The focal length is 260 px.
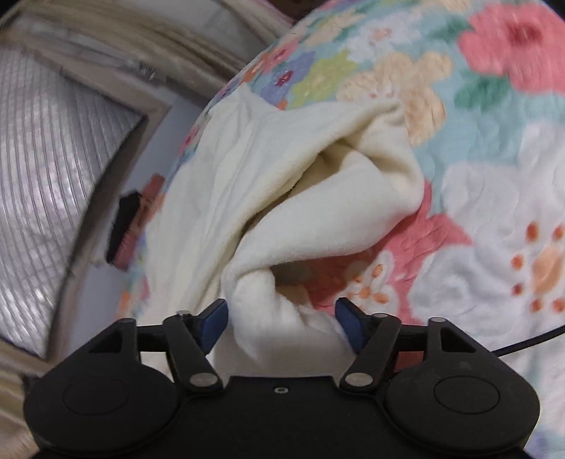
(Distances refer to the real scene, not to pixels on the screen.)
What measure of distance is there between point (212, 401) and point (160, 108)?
165.9 centimetres

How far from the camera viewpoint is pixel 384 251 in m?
0.151

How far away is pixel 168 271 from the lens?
420 mm

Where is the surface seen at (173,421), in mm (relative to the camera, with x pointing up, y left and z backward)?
(-37, 22, -43)

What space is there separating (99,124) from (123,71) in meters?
0.422

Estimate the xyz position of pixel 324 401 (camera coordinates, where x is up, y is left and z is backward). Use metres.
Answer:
(-0.035, -0.010, -0.051)

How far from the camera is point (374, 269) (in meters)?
0.152

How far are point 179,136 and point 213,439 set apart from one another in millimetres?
1605

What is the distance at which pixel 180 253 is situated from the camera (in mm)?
400

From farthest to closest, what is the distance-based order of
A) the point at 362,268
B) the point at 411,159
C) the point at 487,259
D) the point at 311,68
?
the point at 311,68 → the point at 362,268 → the point at 411,159 → the point at 487,259

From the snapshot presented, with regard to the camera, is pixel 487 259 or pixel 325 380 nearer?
pixel 325 380

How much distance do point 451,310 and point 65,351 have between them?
1430 mm

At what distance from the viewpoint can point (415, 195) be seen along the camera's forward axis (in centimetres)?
13.3

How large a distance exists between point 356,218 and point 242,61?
5.255 ft

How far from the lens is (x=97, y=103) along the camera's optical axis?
1.028 metres

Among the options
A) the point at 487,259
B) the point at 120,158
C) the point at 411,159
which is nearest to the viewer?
the point at 487,259

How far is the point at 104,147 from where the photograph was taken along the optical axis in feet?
3.318

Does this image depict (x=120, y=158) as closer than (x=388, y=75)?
No

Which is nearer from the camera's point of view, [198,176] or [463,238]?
[463,238]

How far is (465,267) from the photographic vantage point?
0.354ft

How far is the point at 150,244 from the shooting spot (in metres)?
0.590

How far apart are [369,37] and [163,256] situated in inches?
20.14

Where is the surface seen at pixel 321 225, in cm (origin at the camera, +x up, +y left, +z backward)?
(1.0, -2.0, -12.9)
